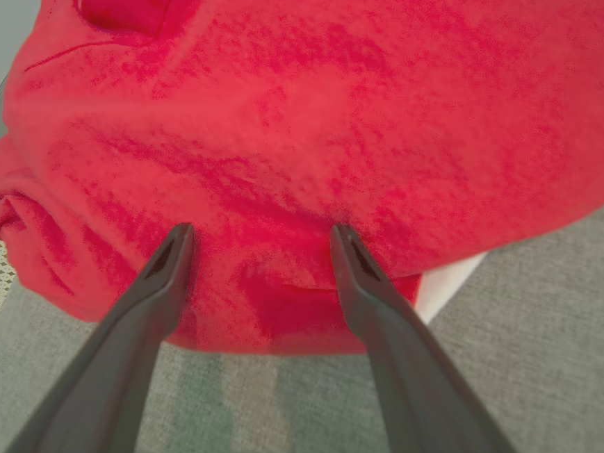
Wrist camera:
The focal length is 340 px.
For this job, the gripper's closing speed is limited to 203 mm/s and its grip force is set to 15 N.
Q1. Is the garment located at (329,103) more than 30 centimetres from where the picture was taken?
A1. no

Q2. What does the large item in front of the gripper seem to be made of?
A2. It seems to be made of soft fabric.

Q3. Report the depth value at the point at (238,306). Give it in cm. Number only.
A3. 10.3

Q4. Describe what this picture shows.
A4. Two dark gripper fingers reach toward a rumpled red cloth item lying on a grey surface, with a bit of something white showing at its lower right edge.

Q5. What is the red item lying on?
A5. A grey, textured surface

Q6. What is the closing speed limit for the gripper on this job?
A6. 203 mm/s

